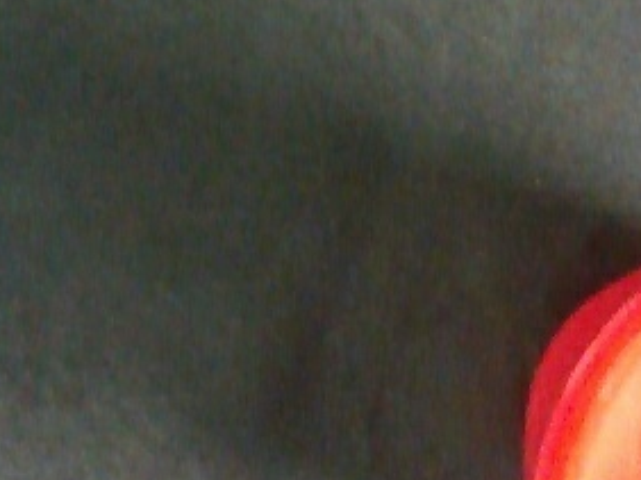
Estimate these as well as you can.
the point at (10, 85) distance from lens = 24.5cm
the point at (144, 478) depth from viewpoint = 24.6cm
the point at (119, 294) camera distance = 24.6cm
the point at (505, 351) camera depth = 24.4cm
depth of the point at (337, 171) = 24.4cm
the point at (335, 333) distance from viewpoint = 24.5cm
depth at the point at (285, 412) = 24.5cm
